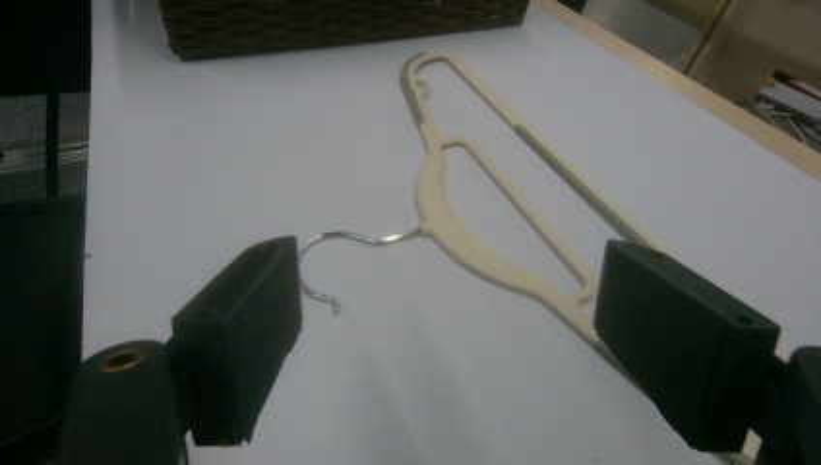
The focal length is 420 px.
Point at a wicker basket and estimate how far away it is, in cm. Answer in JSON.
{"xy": [215, 28], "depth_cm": 35.8}
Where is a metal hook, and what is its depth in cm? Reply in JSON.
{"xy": [337, 235], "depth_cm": 24.5}
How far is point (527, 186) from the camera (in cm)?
29.2
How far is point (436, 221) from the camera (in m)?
0.259
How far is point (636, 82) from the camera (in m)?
0.421
